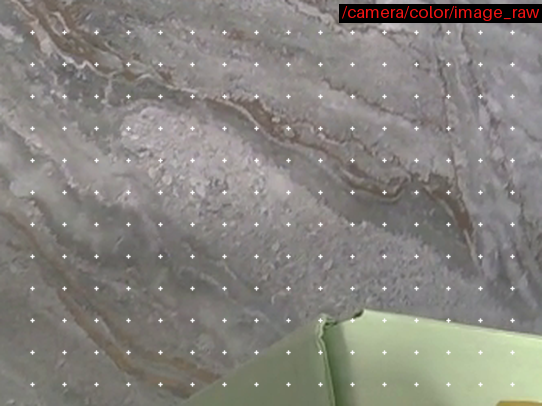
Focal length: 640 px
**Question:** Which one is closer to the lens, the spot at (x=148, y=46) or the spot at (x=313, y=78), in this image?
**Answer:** The spot at (x=148, y=46)

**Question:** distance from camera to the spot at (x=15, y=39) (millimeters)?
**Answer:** Roughly 213 mm

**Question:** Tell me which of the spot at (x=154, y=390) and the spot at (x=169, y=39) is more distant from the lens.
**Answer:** The spot at (x=169, y=39)

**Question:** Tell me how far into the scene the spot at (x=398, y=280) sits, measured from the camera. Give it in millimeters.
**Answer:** Roughly 256 mm

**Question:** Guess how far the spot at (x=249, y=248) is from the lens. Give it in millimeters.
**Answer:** Roughly 224 mm

